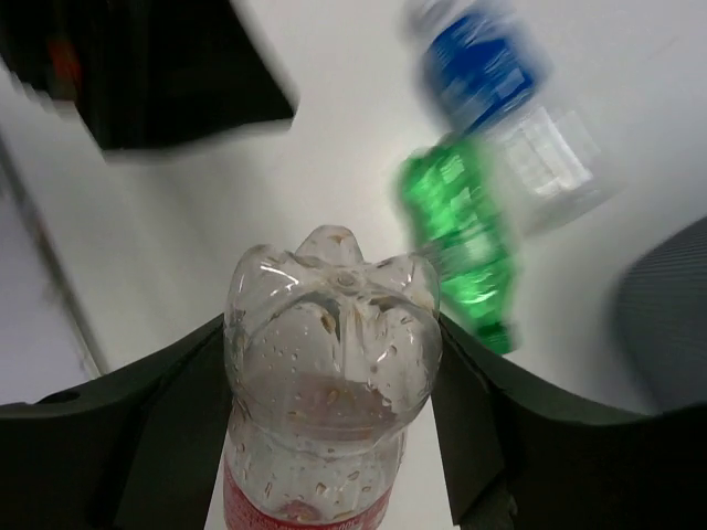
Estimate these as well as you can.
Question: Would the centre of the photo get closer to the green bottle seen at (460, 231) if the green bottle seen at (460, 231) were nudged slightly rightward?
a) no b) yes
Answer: a)

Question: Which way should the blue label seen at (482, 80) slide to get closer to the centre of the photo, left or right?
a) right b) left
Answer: b)

